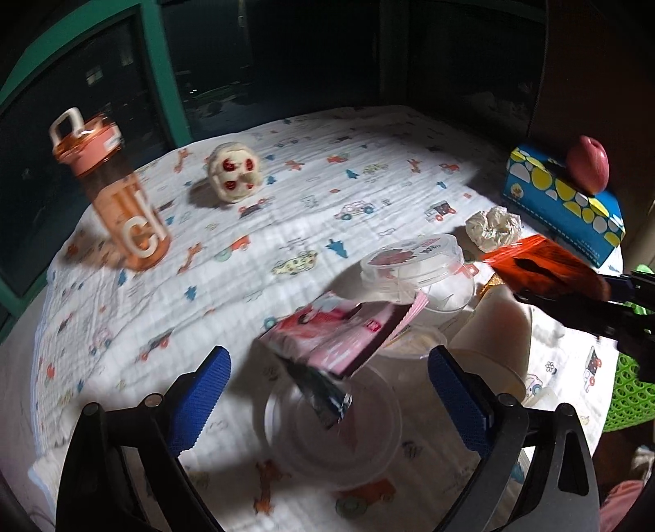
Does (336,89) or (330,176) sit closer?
(330,176)

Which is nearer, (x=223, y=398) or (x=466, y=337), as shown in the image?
(x=466, y=337)

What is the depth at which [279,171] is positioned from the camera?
1.293 ft

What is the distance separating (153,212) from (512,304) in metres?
0.396

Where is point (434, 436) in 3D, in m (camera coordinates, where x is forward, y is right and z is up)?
(0.153, 0.083, -0.121)

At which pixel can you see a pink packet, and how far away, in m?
[340,336], 0.132 m

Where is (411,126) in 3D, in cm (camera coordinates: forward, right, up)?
(51.9, 20.8, 37.7)

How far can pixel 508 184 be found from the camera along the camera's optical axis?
305 mm

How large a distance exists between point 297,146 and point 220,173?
0.722 ft

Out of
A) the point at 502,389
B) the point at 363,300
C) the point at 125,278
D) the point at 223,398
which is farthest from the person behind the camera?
the point at 125,278

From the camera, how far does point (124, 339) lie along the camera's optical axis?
0.213 m

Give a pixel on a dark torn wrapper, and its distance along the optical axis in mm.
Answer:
[324,389], 135 mm

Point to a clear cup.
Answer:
(418, 266)

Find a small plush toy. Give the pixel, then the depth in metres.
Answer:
(233,172), 0.303 metres

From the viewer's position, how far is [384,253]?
0.710 ft

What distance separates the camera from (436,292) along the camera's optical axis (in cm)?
23.4

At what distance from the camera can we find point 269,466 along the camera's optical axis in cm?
14.7

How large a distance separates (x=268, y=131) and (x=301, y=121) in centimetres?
8.6

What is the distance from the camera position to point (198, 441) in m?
0.158

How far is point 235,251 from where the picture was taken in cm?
27.7

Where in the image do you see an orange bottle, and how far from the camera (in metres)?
(123, 197), 0.210 metres

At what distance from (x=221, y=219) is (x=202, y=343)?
187mm

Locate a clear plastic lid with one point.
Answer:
[332, 426]
